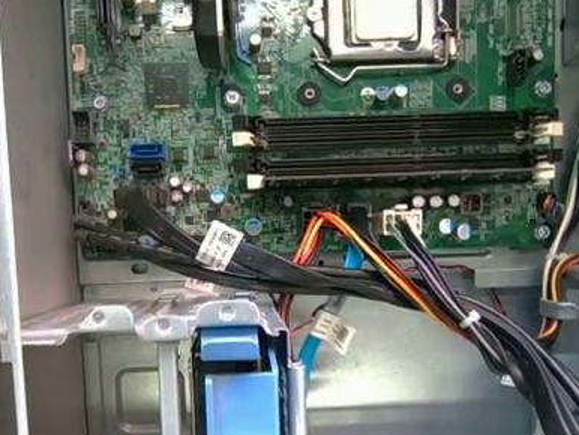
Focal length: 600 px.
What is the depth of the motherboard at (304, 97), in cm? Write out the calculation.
Actual span ≈ 24.2 cm
Edge pixels: (71, 97), (552, 97)
Span in pixels = 552 − 71 = 481 px
Distance from the camera = focal length × actual span / span in pixels = 600 × 24.2 / 481 = 30.2 cm
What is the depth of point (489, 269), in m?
0.314
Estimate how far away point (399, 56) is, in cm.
29.1
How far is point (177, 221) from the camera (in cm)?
30.1
